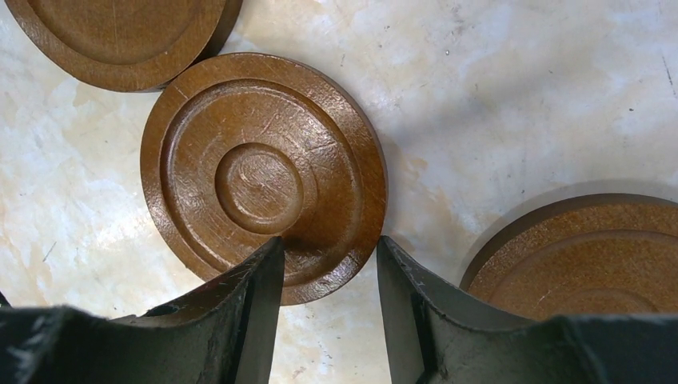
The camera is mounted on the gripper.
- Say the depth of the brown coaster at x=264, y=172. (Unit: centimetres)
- Maybe 14.8 centimetres.
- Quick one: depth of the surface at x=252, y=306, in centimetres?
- It's 8.5 centimetres away.
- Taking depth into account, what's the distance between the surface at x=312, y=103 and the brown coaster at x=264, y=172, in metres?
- About 0.037 metres.
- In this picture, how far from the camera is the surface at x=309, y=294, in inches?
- The surface at x=309, y=294 sits about 6.1 inches away.
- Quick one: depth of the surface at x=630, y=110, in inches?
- 4.6 inches or so.
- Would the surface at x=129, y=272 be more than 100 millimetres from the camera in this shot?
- yes
